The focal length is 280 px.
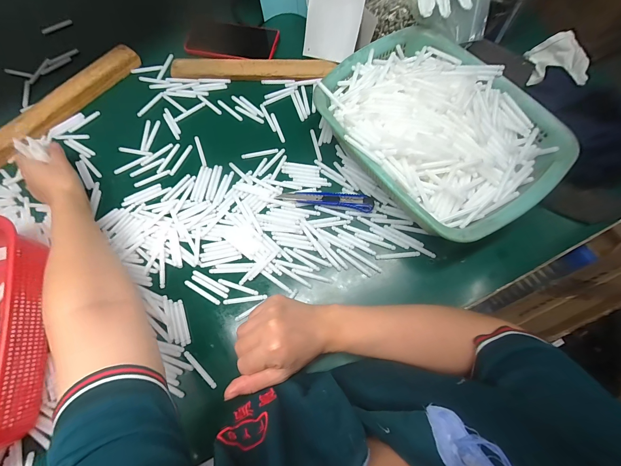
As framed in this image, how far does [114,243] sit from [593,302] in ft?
2.30

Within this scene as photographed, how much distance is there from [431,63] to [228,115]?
0.32 metres

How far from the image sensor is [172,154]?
1.508ft

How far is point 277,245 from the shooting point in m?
0.40

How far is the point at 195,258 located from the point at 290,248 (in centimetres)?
13.6

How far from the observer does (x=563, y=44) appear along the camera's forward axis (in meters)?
0.42

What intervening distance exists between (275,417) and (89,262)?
0.25 meters

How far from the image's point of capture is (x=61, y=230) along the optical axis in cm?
33.2

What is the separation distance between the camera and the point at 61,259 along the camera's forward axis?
0.30 meters

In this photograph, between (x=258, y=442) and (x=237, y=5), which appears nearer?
(x=258, y=442)

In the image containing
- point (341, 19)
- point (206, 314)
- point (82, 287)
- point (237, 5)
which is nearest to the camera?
point (82, 287)

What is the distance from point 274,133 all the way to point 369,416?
0.40m

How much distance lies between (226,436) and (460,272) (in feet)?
1.09

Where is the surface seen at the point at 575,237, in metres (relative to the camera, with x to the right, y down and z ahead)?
(0.363, 0.007, 0.389)

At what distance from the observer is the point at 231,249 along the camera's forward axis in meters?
0.40

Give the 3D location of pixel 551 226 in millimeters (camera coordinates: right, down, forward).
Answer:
(340, -9, 400)

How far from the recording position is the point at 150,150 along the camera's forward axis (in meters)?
0.46

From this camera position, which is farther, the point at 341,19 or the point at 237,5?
the point at 237,5

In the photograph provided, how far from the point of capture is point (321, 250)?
0.40 meters

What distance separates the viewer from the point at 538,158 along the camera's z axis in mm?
368

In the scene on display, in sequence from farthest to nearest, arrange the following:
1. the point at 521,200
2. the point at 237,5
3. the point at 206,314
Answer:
the point at 237,5
the point at 206,314
the point at 521,200

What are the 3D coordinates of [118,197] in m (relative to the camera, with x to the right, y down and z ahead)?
(-0.298, -0.054, 0.439)

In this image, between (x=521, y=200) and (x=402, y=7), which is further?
(x=402, y=7)
